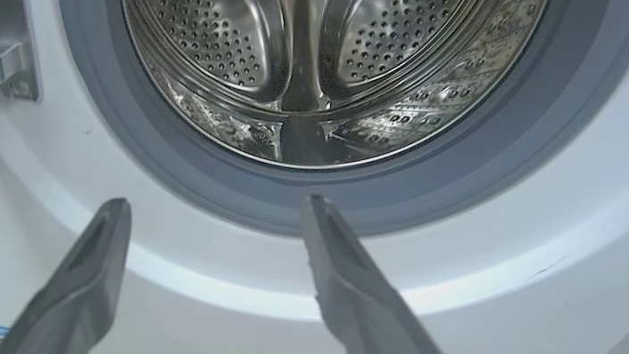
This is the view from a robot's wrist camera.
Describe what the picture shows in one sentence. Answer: Two gray gripper fingers are in front of the open door of a white front-loading washing machine with an empty metal drum.
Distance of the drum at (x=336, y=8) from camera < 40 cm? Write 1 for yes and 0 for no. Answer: 0
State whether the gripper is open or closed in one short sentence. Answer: The gripper is open.
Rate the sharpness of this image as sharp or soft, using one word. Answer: Soft
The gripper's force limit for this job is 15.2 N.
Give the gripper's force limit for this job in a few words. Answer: 15.2 N
